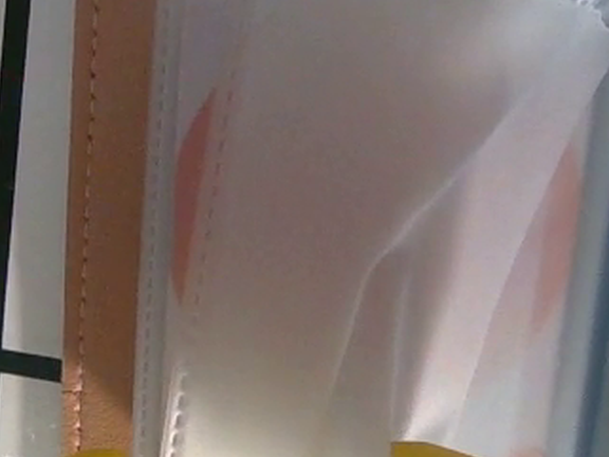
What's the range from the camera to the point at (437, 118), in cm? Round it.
9 cm
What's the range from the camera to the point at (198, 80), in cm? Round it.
10 cm
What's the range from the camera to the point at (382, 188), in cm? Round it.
9 cm
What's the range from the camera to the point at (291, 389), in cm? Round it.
10 cm
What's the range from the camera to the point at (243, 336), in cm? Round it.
9 cm
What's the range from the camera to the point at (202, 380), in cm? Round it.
9 cm
